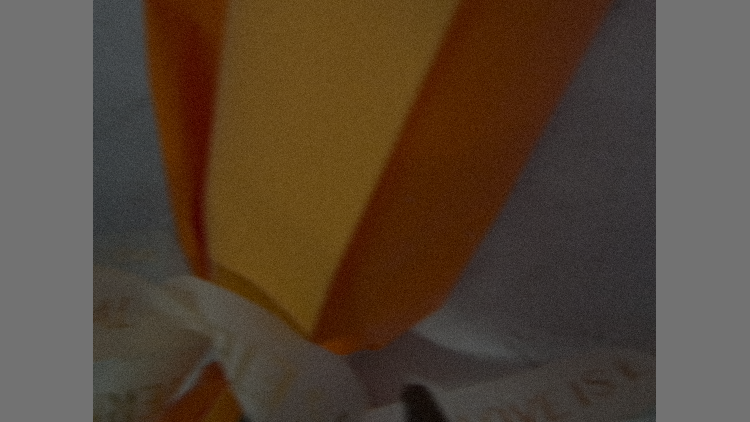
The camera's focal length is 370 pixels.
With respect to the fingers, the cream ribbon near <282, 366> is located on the left.
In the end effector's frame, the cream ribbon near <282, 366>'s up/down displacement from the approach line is 2.0 centimetres up.
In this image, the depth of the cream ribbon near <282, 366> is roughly 8.1 centimetres.
